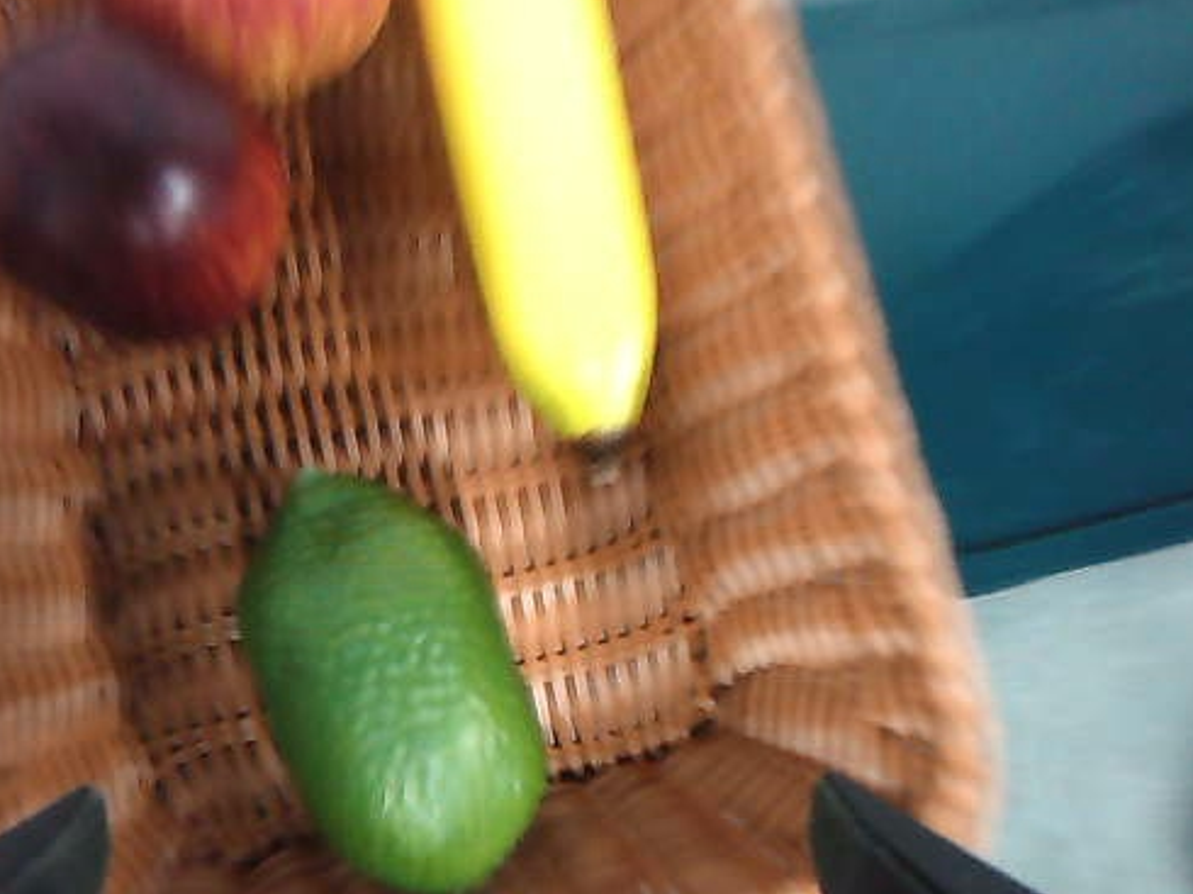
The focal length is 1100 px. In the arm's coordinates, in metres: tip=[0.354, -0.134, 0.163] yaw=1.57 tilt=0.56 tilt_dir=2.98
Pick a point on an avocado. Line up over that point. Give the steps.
Avocado: at (390, 680)
Going straight down, the gripper lands at: (429, 795)
Gap right in the image ~ -0.007 m
Gap up in the image ~ 0.021 m
Image right, in the arm's axes = (cos(yaw), sin(yaw)) = (cos(1.57), sin(1.57)) = (0.001, 1.000)
Image up, in the arm's axes = (-sin(yaw), cos(yaw)) = (-1.000, 0.001)
Move = gap right * image right + gap up * image up = -0.007 * (0.001, 1.000) + 0.021 * (-1.000, 0.001) = (-0.021, -0.007) m
Goal = tip + move = (0.354, -0.134) + (-0.021, -0.007) = (0.333, -0.141) m
Length of the move = sqrt((-0.021)**2 + (-0.007)**2) = 0.022 m
Already lined up (within 0.02 m)? 0.022 >= 0.02, so no
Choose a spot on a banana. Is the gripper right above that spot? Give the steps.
Banana: at (539, 191)
Going straight down, the gripper lands at: (429, 795)
Gap right in the image ~ 0.025 m
Gap up in the image ~ 0.126 m
Image right, in the arm's axes = (cos(yaw), sin(yaw)) = (cos(1.57), sin(1.57)) = (0.001, 1.000)
Image up, in the arm's axes = (-sin(yaw), cos(yaw)) = (-1.000, 0.001)
Move = gap right * image right + gap up * image up = 0.025 * (0.001, 1.000) + 0.126 * (-1.000, 0.001) = (-0.126, 0.025) m
Goal = tip + move = (0.354, -0.134) + (-0.126, 0.025) = (0.228, -0.109) m
Length of the move = sqrt((-0.126)**2 + 0.025**2) = 0.128 m
Lined up (within 0.02 m)? 0.128 >= 0.02, so no
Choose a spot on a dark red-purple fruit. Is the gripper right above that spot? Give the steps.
Dark red-purple fruit: at (122, 176)
Going straight down, the gripper lands at: (429, 795)
Gap right in the image ~ -0.056 m
Gap up in the image ~ 0.112 m
Image right, in the arm's axes = (cos(yaw), sin(yaw)) = (cos(1.57), sin(1.57)) = (0.001, 1.000)
Image up, in the arm's axes = (-sin(yaw), cos(yaw)) = (-1.000, 0.001)
Move = gap right * image right + gap up * image up = -0.056 * (0.001, 1.000) + 0.112 * (-1.000, 0.001) = (-0.112, -0.056) m
Goal = tip + move = (0.354, -0.134) + (-0.112, -0.056) = (0.242, -0.190) m
Length of the move = sqrt((-0.112)**2 + (-0.056)**2) = 0.125 m
Lined up (within 0.02 m)? 0.125 >= 0.02, so no
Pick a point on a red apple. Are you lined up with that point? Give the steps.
Red apple: at (251, 8)
Going straight down, the gripper lands at: (429, 795)
Gap right in the image ~ -0.034 m
Gap up in the image ~ 0.151 m
Image right, in the arm's axes = (cos(yaw), sin(yaw)) = (cos(1.57), sin(1.57)) = (0.001, 1.000)
Image up, in the arm's axes = (-sin(yaw), cos(yaw)) = (-1.000, 0.001)
Move = gap right * image right + gap up * image up = -0.034 * (0.001, 1.000) + 0.151 * (-1.000, 0.001) = (-0.151, -0.034) m
Goal = tip + move = (0.354, -0.134) + (-0.151, -0.034) = (0.203, -0.168) m
Length of the move = sqrt((-0.151)**2 + (-0.034)**2) = 0.155 m
Lined up (within 0.02 m)? 0.155 >= 0.02, so no
